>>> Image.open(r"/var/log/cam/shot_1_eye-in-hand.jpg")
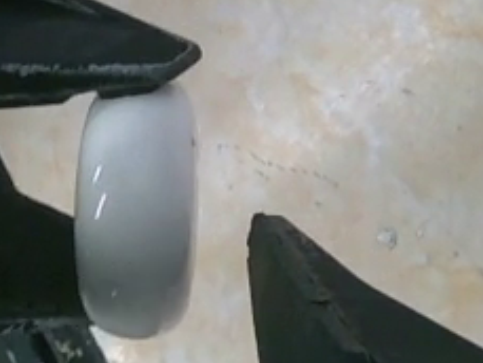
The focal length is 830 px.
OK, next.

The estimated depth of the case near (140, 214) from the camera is 0.14 m.
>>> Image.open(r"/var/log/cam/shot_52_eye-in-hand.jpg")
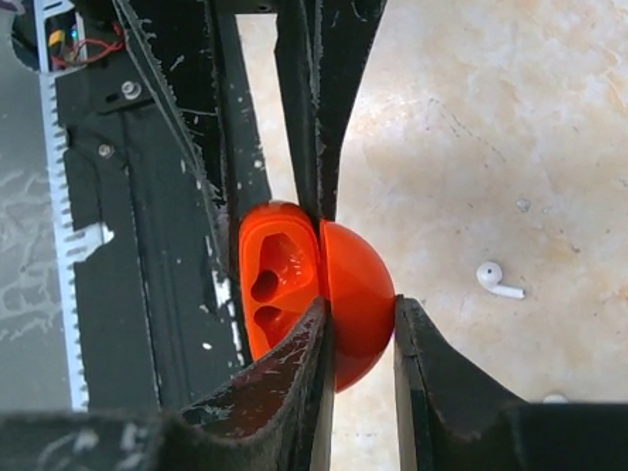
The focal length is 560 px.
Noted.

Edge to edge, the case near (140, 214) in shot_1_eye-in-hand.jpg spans 0.02 m.
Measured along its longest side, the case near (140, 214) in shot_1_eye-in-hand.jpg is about 0.04 m.
